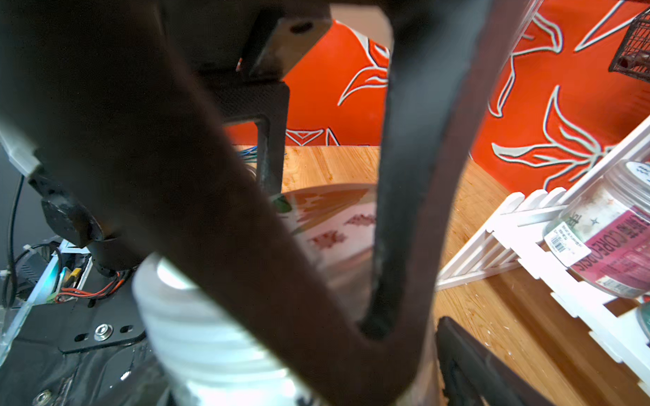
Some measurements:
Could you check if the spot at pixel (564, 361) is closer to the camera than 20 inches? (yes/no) Yes
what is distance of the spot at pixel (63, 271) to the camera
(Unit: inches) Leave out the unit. 10.2
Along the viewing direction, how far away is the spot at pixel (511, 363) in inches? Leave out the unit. 11.8
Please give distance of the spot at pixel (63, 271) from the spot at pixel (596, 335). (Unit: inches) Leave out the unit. 20.0
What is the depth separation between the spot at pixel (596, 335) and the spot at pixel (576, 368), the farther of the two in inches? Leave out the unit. 4.9
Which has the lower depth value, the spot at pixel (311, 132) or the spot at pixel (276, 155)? spot at pixel (276, 155)
